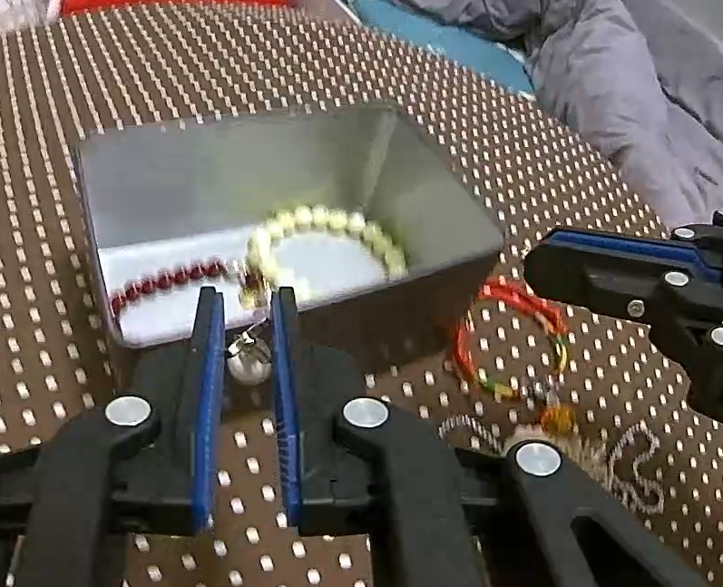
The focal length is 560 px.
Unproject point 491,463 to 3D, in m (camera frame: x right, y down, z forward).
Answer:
(0.020, 0.026, 0.082)

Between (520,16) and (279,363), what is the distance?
125.2cm

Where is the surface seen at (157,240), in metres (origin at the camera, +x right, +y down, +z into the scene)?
(-0.090, -0.022, 0.238)

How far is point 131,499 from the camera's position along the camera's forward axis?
6.8cm

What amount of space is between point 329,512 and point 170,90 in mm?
316

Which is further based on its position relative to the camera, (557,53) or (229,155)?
(557,53)

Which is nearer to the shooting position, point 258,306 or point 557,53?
point 258,306

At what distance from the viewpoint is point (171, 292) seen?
227mm

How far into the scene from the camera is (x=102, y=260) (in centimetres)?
22.5

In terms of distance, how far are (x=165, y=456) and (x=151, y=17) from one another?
408 millimetres

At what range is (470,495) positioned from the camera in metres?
0.077

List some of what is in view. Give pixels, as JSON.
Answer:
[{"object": "pearl drop", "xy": [249, 366]}, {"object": "red cord bracelet", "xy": [512, 341]}, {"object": "red bead bracelet", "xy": [167, 284]}, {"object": "cream bead bracelet", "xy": [326, 224]}, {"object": "rhinestone chain", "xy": [619, 466]}]

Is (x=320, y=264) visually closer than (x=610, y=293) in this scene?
No

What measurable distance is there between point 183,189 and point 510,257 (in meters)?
0.173

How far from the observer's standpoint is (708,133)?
37.48 inches

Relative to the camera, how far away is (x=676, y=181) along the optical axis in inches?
28.40

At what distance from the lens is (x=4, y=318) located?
196 mm

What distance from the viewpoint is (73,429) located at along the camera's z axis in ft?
0.237
